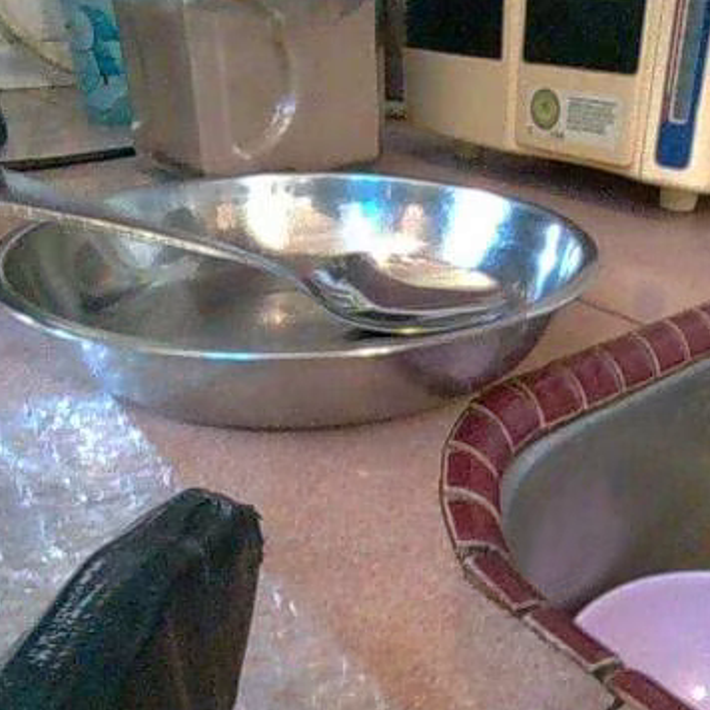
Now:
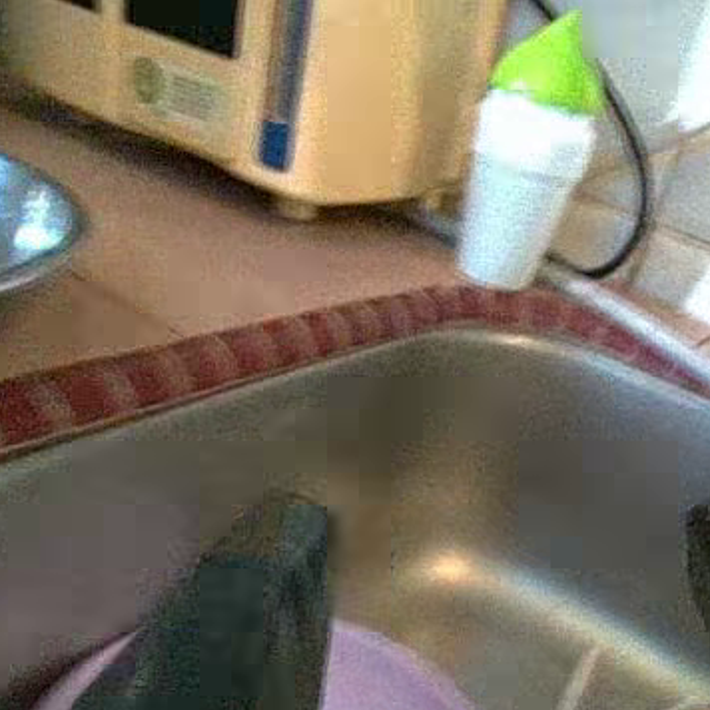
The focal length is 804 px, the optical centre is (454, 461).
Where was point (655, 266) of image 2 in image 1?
out of view
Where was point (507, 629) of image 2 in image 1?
out of view
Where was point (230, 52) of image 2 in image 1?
[627, 68]
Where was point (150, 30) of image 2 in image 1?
[549, 65]
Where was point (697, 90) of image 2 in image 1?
out of view
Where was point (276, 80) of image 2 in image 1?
[673, 84]
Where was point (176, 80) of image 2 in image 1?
[574, 103]
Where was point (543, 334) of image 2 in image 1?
out of view
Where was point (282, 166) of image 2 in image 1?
[680, 162]
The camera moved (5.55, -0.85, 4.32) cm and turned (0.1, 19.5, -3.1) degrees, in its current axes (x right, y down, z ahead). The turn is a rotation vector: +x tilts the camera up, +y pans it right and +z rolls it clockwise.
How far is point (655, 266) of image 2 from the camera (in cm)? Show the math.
In image 1: out of view, so can't triangulate
Depth by eye ≈ 43.0 cm
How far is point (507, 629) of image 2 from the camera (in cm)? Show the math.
In image 1: out of view, so can't triangulate
Depth by eye ≈ 38.4 cm
